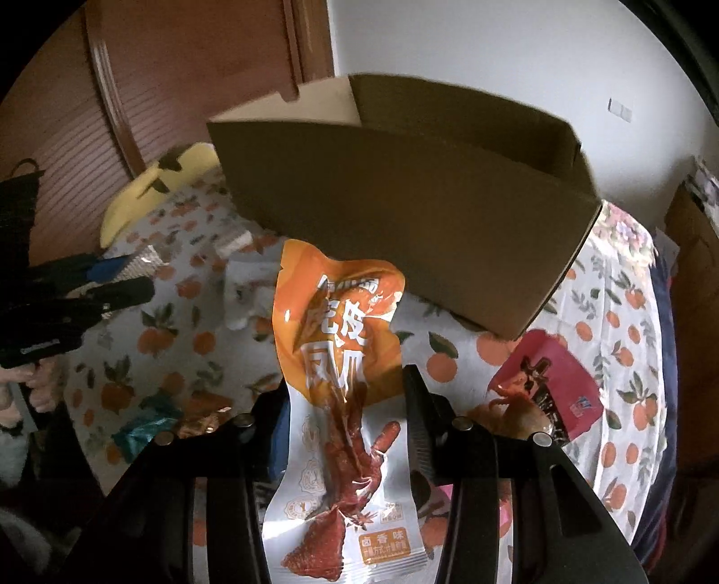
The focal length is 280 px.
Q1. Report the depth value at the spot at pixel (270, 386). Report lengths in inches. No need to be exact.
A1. About 7 in.

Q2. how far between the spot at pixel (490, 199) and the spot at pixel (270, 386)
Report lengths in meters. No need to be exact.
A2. About 0.17 m.

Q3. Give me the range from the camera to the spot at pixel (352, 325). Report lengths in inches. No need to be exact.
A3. About 5 in.

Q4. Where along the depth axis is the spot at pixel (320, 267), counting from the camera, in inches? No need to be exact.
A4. About 5 in.

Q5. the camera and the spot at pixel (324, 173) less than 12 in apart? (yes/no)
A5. Yes.

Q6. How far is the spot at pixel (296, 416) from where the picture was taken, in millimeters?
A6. About 97 mm.

